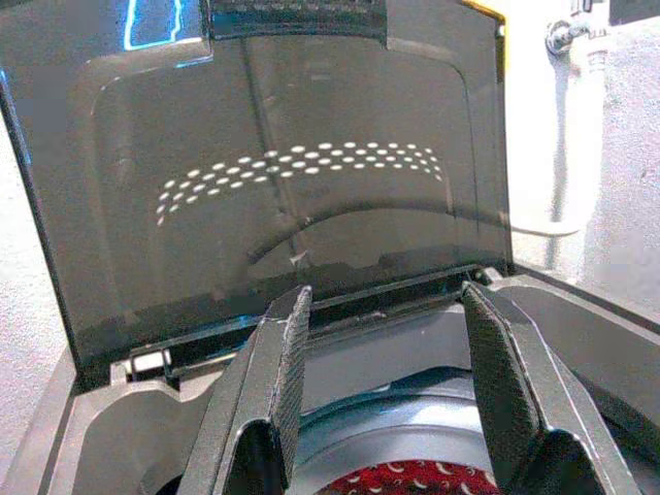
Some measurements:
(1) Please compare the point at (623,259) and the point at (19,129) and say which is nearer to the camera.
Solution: the point at (19,129)
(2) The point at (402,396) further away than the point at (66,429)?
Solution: yep
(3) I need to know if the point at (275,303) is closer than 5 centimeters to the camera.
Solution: nope
